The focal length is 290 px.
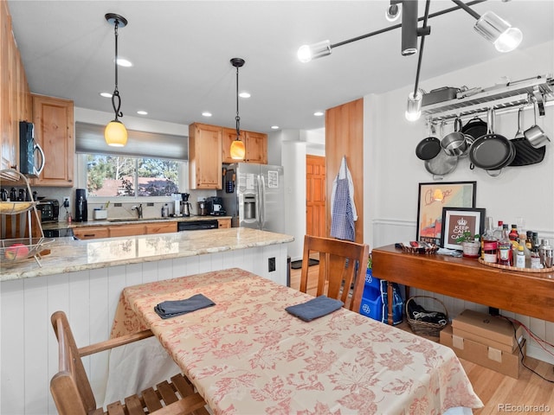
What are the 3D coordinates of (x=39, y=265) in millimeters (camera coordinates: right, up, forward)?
(-1073, -264, 1302)

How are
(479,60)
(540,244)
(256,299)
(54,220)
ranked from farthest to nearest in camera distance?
(54,220) > (479,60) > (540,244) > (256,299)

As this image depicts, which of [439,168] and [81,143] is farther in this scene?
[81,143]

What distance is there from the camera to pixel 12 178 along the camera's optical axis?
171cm

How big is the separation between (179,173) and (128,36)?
282 cm

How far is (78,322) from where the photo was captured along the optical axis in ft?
4.78

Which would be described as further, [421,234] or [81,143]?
[81,143]

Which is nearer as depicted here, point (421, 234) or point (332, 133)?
point (421, 234)

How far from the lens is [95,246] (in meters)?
1.81

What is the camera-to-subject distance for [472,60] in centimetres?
248

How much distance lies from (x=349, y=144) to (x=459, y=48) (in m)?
1.43

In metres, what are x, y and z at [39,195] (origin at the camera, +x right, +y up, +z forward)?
(-2.98, 0.15, 3.62)

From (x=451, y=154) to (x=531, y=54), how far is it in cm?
91

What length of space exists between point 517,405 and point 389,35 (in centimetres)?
257

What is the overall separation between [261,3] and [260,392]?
6.58 feet

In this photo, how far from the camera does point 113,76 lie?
2824 millimetres

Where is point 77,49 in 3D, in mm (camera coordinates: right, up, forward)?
(-1595, 1263, 2305)

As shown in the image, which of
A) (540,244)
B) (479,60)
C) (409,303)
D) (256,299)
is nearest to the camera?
(256,299)

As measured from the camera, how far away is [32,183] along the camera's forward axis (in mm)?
3209

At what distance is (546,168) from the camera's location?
219 cm

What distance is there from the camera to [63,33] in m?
2.08

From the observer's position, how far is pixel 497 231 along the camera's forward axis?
2.27 metres

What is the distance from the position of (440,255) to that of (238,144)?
1953 mm
